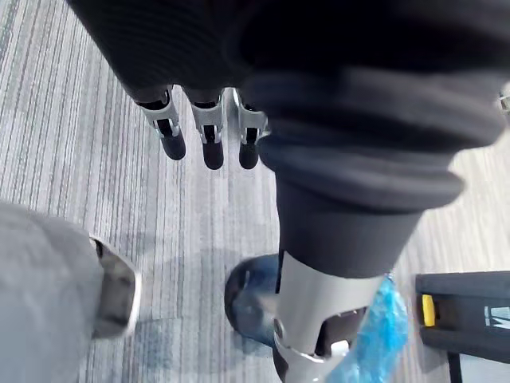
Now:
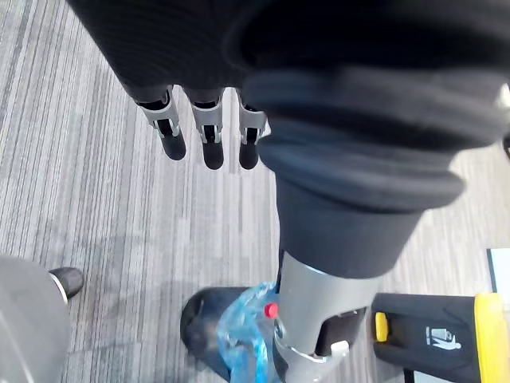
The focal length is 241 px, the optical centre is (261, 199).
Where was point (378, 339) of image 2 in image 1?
[426, 324]
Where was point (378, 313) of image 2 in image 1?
[424, 296]
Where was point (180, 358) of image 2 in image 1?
[226, 338]
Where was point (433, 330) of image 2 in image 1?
[493, 310]
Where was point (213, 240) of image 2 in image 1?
[254, 202]
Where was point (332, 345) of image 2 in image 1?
on the gripper
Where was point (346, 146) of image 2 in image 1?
on the gripper
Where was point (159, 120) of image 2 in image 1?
on the gripper
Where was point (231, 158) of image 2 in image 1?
hidden
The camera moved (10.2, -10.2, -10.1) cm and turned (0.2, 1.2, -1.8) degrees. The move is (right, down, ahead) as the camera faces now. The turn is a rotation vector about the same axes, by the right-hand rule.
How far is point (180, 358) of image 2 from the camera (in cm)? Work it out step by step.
Match in image 1: (226, 338)
Lens distortion: small
With the camera's turn undone = (226, 338) rotated by (-0.2, -1.2, 1.8) degrees = (216, 338)
Parallax in x = 216 - 180 = 36 px
Pixels from centre = 216 - 261 = -45 px
Depth = (focal length * move right - pixels from centre * move ahead) / parallax = (241 * 10.2 - (-45) * (-10.1)) / 36 = (2458.2 - 454.5) / 36 = 2003.7 / 36 = 55.7 cm
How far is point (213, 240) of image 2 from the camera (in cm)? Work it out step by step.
Match in image 1: (254, 202)
Lens distortion: small
With the camera's turn undone = (254, 202) rotated by (-0.2, -1.2, 1.8) degrees = (249, 203)
Parallax in y = 203 - 240 = -37 px
Pixels from centre = 203 - 199 = 4 px
Depth = (focal length * move down - pixels from centre * move ahead) / parallax = (241 * (-10.2) - 4 * (-10.1)) / (-37) = (-2458.2 - (-40.4)) / (-37) = -2417.8 / (-37) = 65.3 cm
